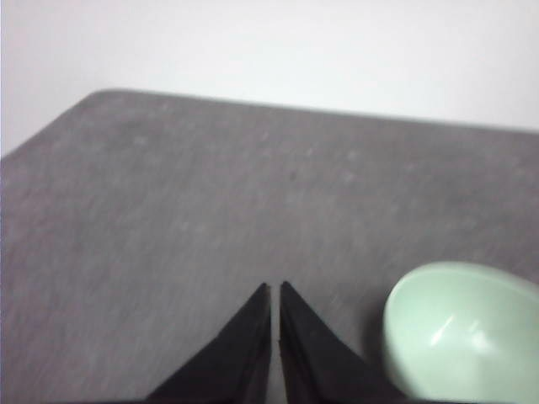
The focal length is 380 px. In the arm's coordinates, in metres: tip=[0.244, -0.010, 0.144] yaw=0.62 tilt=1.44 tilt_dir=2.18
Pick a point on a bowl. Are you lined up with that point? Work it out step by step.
Bowl: at (461, 332)
Where the gripper would land if lowered vertically: below the picture
Error right in the picture ~ 0.144 m
Error up in the picture ~ 0.109 m
Picture right, in the arm's axes = (cos(yaw), sin(yaw)) = (cos(0.62), sin(0.62)) = (0.814, 0.581)
Picture up, in the arm's axes = (-sin(yaw), cos(yaw)) = (-0.581, 0.814)
Move = error right * picture right + error up * picture up = 0.144 * (0.814, 0.581) + 0.109 * (-0.581, 0.814) = (0.054, 0.172) m
New position = tip + move = (0.244, -0.010) + (0.054, 0.172) = (0.298, 0.162) m
Length of the move = sqrt(0.054**2 + 0.172**2) = 0.180 m
Lined up (within 0.02 m)? 0.180 >= 0.02, so no
